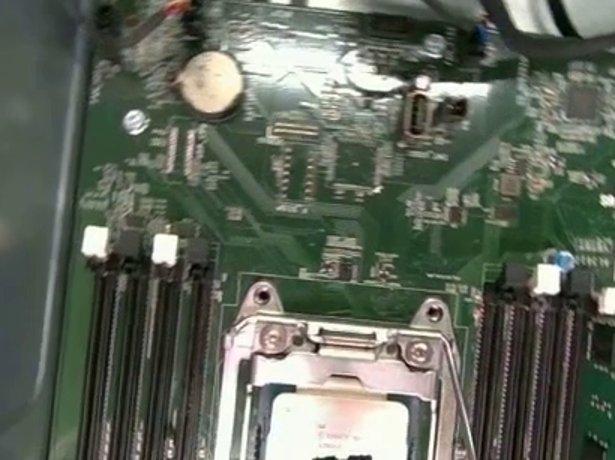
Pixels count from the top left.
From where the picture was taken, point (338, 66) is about one hundred ninety-eight millimetres away.
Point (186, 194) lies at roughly one hundred ninety-four millimetres from the camera.
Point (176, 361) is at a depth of one hundred eighty-nine millimetres.
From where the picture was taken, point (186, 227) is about one hundred ninety-three millimetres away.
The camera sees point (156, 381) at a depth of one hundred eighty-eight millimetres.
